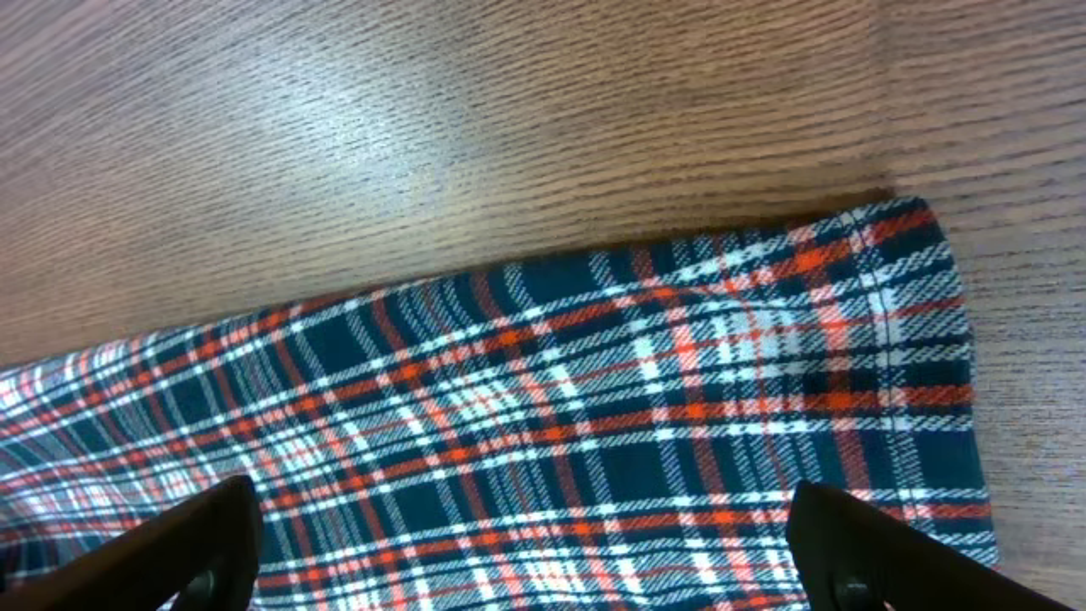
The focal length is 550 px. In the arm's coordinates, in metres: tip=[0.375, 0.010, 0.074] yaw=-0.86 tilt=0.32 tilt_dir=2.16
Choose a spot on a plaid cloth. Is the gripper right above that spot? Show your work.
Plaid cloth: at (526, 433)
Spot straight below the gripper: (618, 331)
Error right in the image: about -0.029 m
Error up in the image: about -0.045 m
Image right, in the arm's axes = (cos(yaw), sin(yaw)) = (cos(-0.86), sin(-0.86)) = (0.652, -0.758)
Image up, in the arm's axes = (-sin(yaw), cos(yaw)) = (0.758, 0.652)
Move = error right * image right + error up * image up = -0.029 * (0.652, -0.758) + (-0.045) * (0.758, 0.652) = (-0.053, -0.007) m
Target = tip + move = (0.375, 0.010) + (-0.053, -0.007) = (0.322, 0.003) m
Length of the move = sqrt((-0.053)^2 + (-0.007)^2) = 0.053 m
Lined up (within 0.02 m)? 0.053 >= 0.02, so no
